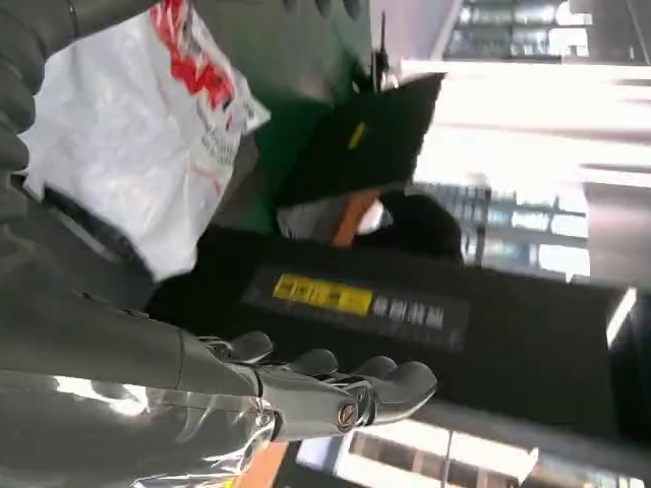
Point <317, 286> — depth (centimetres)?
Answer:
41.9 cm
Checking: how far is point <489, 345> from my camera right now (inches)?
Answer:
13.7 in
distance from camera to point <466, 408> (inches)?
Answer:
12.7 in
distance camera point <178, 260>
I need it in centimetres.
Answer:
34.5 cm
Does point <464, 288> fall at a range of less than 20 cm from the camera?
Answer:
no
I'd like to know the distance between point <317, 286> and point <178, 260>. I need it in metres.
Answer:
0.134 m
